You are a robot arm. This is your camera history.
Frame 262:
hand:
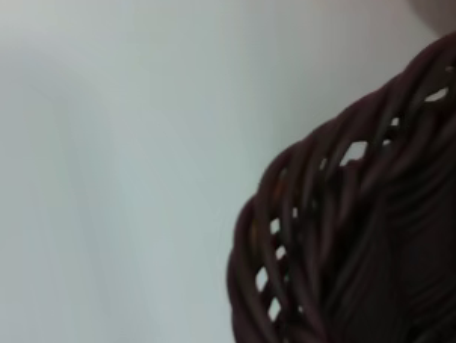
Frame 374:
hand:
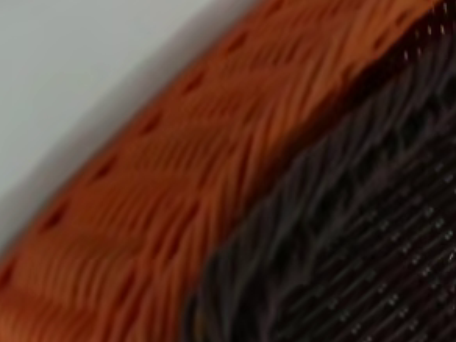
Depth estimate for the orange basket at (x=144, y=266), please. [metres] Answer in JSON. {"answer_m": 0.208}
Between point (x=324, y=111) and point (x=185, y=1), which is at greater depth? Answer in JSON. {"answer": "point (x=185, y=1)"}
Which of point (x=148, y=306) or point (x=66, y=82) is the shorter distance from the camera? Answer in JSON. {"answer": "point (x=148, y=306)"}
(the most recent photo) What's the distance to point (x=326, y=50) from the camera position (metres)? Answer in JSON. {"answer_m": 0.243}
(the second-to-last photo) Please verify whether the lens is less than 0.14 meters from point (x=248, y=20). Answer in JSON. {"answer": false}
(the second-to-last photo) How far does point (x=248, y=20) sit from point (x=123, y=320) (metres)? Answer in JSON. {"answer_m": 0.096}
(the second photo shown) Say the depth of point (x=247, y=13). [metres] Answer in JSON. {"answer_m": 0.341}
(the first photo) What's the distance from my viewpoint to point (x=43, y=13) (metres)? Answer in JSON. {"answer_m": 0.276}
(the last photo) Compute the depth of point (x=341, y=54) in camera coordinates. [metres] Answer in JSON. {"answer_m": 0.245}
